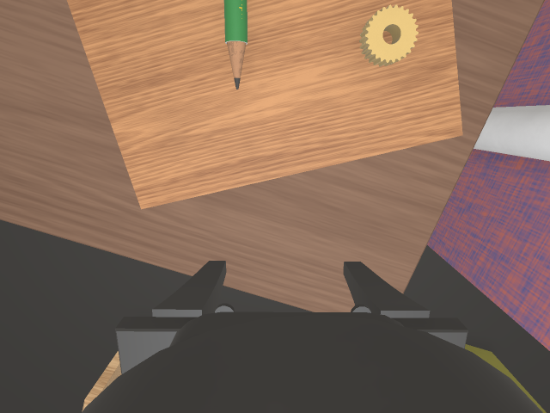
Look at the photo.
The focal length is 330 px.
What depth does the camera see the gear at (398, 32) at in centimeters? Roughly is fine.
~25 cm
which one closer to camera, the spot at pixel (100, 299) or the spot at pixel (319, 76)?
the spot at pixel (319, 76)
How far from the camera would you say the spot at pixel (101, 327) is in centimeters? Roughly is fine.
~138 cm
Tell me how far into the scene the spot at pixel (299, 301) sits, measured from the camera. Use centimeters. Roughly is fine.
~33 cm
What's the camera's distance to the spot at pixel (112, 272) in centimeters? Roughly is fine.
~131 cm
